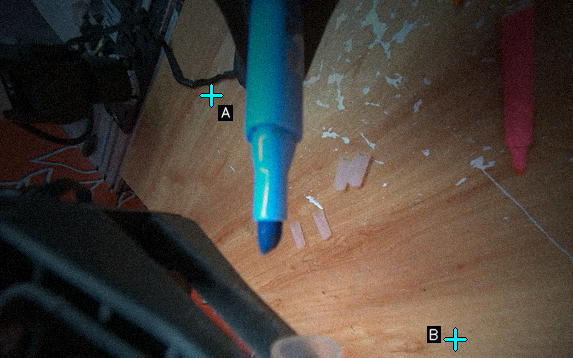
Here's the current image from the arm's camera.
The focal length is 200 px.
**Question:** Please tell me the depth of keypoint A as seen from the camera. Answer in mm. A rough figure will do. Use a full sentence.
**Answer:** The image puts keypoint A at a depth of 292mm.

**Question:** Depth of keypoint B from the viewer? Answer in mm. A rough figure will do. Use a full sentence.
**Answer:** The distance from the camera to keypoint B is 271mm.

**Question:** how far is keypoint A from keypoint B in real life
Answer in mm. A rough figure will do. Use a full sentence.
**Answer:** The estimated distance from keypoint A to keypoint B is 459mm.

